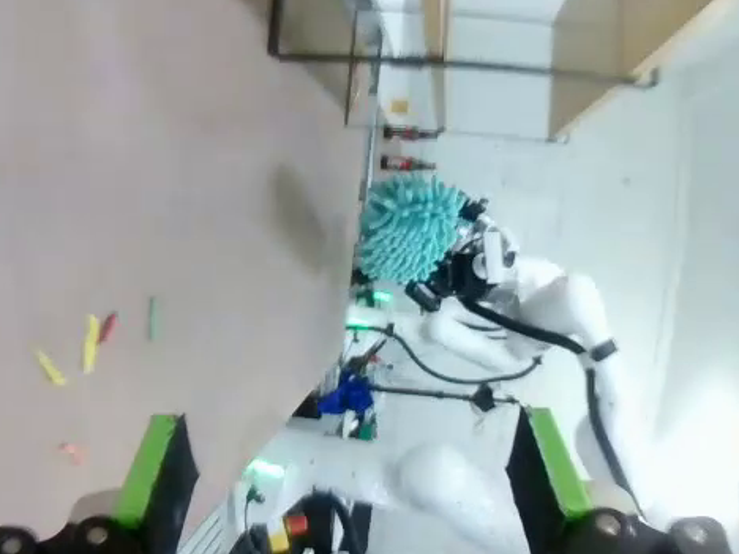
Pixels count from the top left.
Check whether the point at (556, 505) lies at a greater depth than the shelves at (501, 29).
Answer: Nope.
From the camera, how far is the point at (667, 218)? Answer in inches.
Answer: 100.8 in.
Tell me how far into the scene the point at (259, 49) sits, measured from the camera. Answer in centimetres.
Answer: 47.6 cm.
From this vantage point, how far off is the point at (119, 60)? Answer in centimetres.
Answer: 26.7 cm.
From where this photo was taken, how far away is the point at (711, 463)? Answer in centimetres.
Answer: 193.8 cm.
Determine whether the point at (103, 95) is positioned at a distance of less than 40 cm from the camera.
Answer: Yep.
